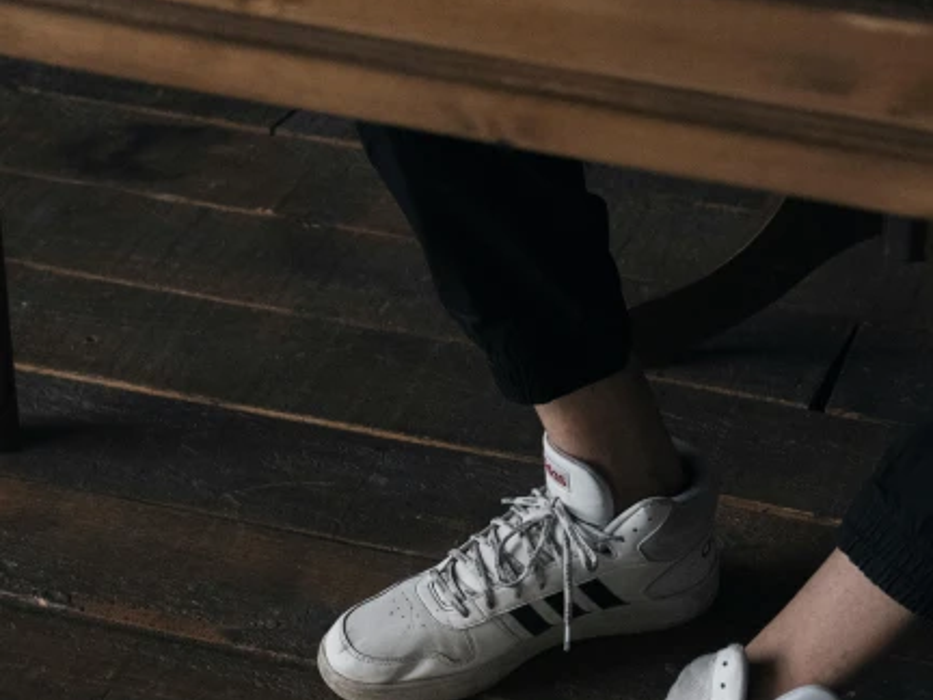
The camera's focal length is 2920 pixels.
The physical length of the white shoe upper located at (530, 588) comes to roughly 0.31 m.
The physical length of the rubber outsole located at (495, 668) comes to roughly 0.27 m.
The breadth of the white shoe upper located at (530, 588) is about 0.10 m.
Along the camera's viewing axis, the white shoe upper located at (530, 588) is 2.08 m out.
